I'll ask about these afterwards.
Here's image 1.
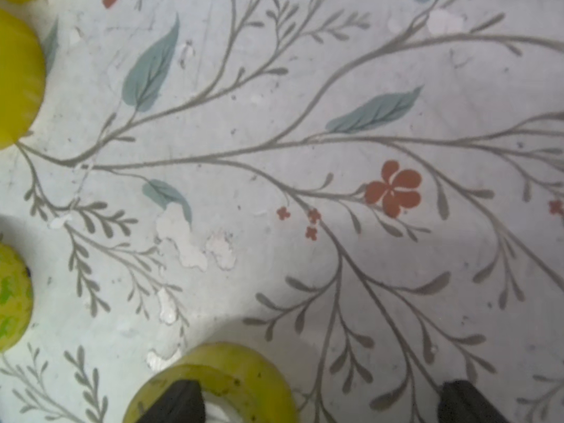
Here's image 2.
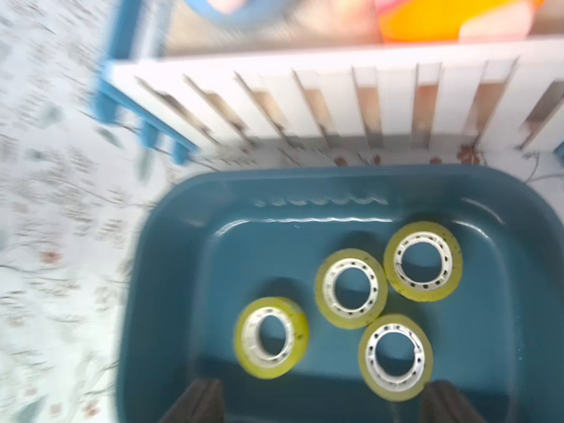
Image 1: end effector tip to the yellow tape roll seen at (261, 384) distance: 18 millimeters
